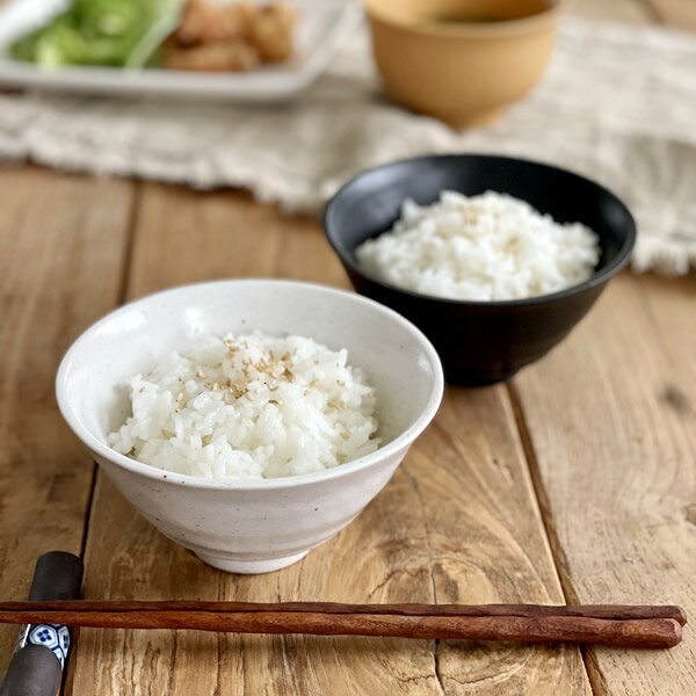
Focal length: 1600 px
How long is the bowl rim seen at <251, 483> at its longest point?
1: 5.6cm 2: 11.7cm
2
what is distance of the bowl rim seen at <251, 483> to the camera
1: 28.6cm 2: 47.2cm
2
